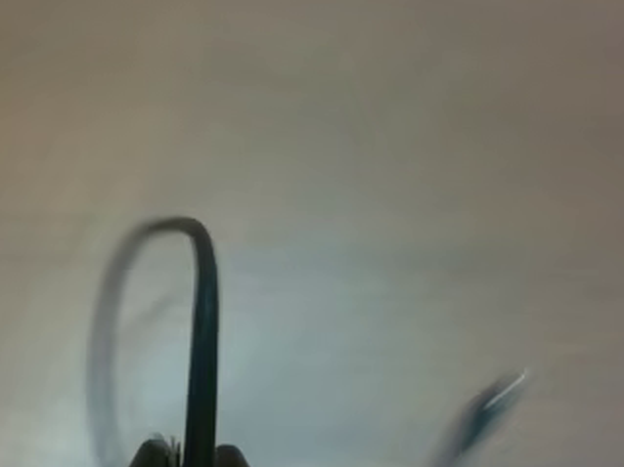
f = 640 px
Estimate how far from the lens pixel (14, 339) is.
About 11 inches.
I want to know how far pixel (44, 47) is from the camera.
About 13 inches.
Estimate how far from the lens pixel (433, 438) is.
About 12 inches.
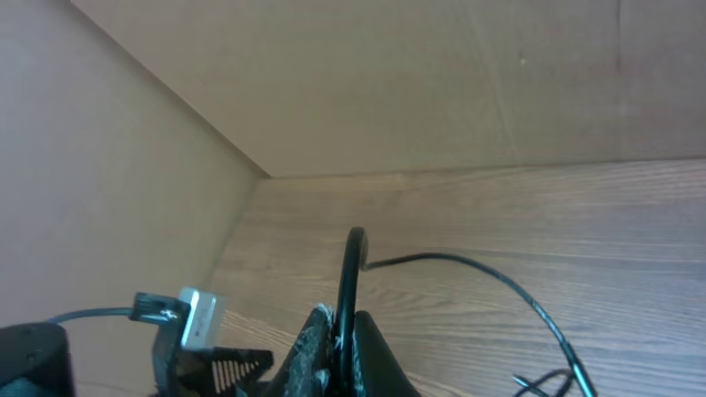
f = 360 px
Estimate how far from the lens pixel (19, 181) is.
About 26 inches.
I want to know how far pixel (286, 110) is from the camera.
About 29 inches.
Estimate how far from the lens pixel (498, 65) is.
About 19 inches.
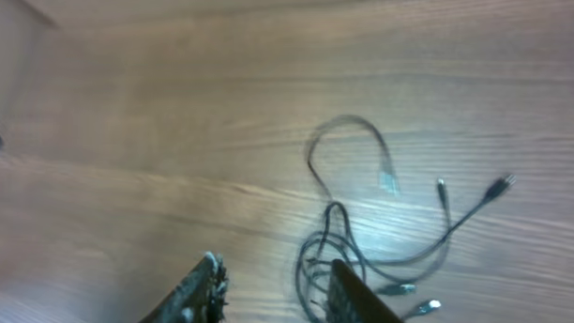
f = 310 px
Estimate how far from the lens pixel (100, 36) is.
About 30 inches.
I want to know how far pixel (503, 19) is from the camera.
About 19 inches.
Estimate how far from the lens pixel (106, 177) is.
About 25 inches.
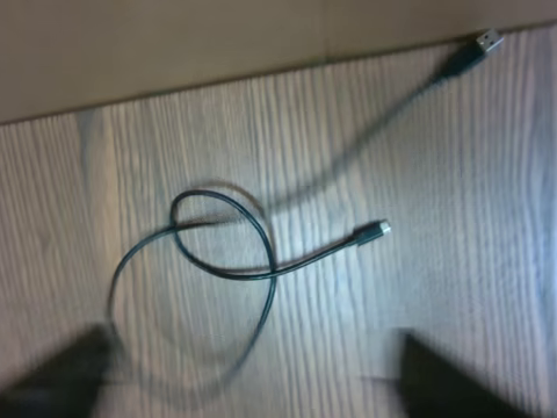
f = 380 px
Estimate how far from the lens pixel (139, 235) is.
About 14 inches.
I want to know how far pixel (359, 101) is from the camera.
About 12 inches.
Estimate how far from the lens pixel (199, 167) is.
About 13 inches.
